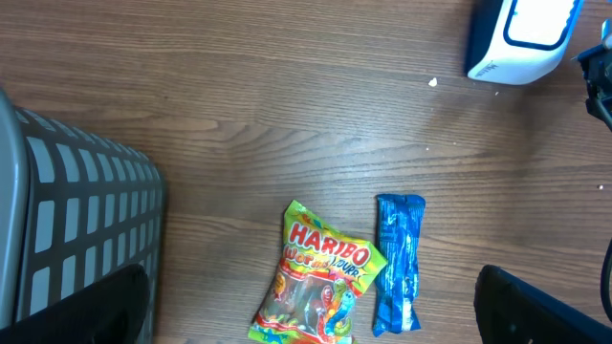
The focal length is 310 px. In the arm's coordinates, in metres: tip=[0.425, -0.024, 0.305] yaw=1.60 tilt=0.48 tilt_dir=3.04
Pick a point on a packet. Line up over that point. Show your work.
Packet: at (332, 263)
Going straight down, the gripper lands at: (291, 203)
Offset right in the picture ≈ 0.050 m
Offset up in the picture ≈ -0.069 m
Picture right, in the arm's axes = (cos(yaw), sin(yaw)) = (cos(1.60), sin(1.60)) = (-0.029, 1.000)
Picture up, in the arm's axes = (-sin(yaw), cos(yaw)) = (-1.000, -0.029)
Move = offset right × picture right + offset up × picture up = 0.050 × (-0.029, 1.000) + (-0.069) × (-1.000, -0.029) = (0.068, 0.052) m
New position = tip + move = (0.425, -0.024) + (0.068, 0.052) = (0.493, 0.028) m
Length of the move = √(0.068² + 0.052²) = 0.086 m
Lined up already (within 0.02 m)? 0.086 ≥ 0.02, so no
